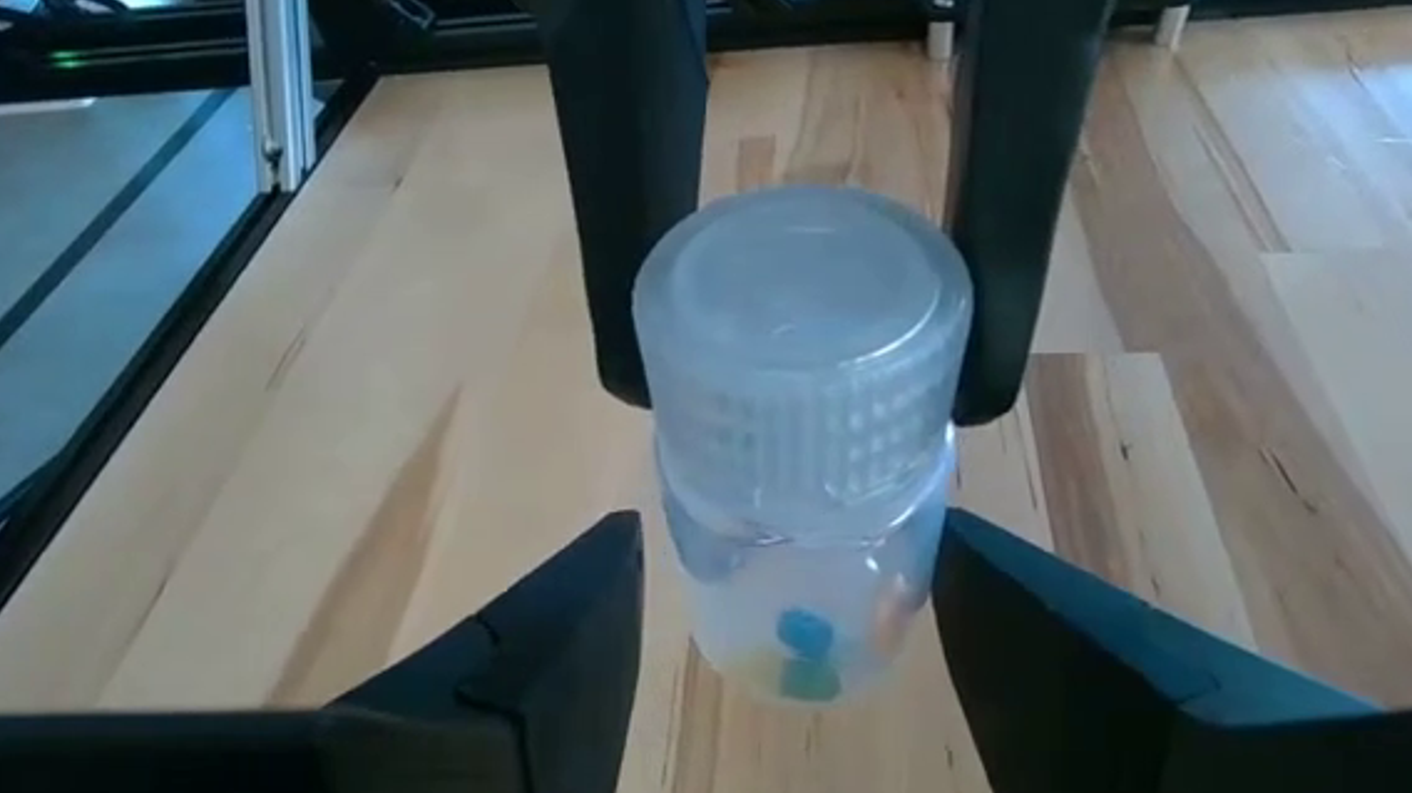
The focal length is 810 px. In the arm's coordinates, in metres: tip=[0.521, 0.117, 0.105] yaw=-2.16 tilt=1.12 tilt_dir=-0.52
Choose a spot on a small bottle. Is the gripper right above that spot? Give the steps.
Small bottle: at (801, 287)
Spot straight below the gripper: (800, 539)
Offset right in the image ≈ 0.002 m
Offset up in the image ≈ 0.000 m
Image right, in the arm's axes = (cos(yaw), sin(yaw)) = (cos(-2.16), sin(-2.16)) = (-0.556, -0.831)
Image up, in the arm's axes = (-sin(yaw), cos(yaw)) = (0.831, -0.556)
Move = offset right × image right + offset up × image up = 0.002 × (-0.556, -0.831) + 0.000 × (0.831, -0.556) = (-0.001, -0.002) m
Target = tip + move = (0.521, 0.117) + (-0.001, -0.002) = (0.520, 0.115) m
Length of the move = √((-0.001)² + (-0.002)²) = 0.002 m
Lined up (within 0.02 m)? 0.002 < 0.02, so yes
